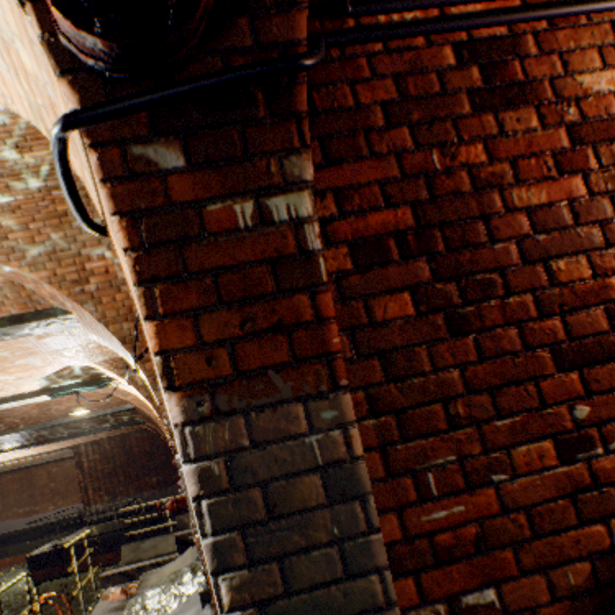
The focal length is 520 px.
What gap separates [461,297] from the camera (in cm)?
178

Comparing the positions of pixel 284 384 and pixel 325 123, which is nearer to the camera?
pixel 284 384

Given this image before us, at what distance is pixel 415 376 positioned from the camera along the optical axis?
166cm

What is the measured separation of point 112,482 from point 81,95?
2551 cm

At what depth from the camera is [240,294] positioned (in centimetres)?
137

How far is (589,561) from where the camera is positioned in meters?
1.62

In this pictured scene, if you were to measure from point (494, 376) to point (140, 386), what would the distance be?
9871 millimetres

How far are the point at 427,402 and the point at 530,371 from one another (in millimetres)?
360

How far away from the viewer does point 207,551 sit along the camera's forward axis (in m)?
1.18

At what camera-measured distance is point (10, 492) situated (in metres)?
30.6

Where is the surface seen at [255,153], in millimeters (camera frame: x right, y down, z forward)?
(-148, -399, 1461)

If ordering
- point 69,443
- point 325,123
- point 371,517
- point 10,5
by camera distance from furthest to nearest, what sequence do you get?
point 69,443
point 325,123
point 10,5
point 371,517

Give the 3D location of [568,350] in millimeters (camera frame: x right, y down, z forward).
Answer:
(817, 152, 1815)

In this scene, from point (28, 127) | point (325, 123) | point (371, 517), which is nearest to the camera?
point (371, 517)

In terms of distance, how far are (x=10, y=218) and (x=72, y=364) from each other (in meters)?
5.92

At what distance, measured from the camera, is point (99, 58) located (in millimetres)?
1313

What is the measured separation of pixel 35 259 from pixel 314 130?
4.49 metres

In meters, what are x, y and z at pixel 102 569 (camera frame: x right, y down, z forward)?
(-8.39, 10.78, 19.37)

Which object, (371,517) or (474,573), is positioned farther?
(474,573)

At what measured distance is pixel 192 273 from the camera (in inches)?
53.2

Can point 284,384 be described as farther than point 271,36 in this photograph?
No

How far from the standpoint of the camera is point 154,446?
965 inches

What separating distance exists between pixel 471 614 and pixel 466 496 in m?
0.33
